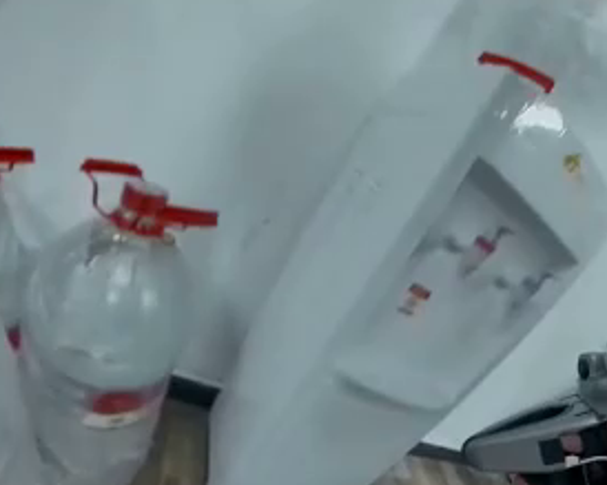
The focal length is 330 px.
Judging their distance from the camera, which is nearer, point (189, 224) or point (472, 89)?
point (472, 89)

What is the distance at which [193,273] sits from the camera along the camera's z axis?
63.4 cm

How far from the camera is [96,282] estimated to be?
381mm

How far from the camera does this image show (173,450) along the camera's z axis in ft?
1.939

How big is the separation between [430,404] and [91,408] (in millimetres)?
515

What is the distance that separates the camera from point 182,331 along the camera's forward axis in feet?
1.600

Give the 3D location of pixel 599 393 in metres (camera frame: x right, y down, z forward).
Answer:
(0.217, 0.090, 0.178)

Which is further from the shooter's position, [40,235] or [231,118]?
[231,118]

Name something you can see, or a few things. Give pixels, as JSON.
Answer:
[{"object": "white water dispenser", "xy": [464, 235]}]

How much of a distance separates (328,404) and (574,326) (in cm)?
88.8

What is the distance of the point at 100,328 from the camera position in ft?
1.239

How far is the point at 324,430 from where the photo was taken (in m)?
0.444

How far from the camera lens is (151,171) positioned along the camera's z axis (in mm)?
560

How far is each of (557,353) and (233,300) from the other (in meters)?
0.986

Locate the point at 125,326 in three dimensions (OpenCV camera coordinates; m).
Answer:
(-0.233, 0.098, 0.397)

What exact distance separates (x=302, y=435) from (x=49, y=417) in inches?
15.71

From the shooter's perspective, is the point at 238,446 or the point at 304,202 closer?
the point at 238,446

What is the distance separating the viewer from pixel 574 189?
36.0 centimetres
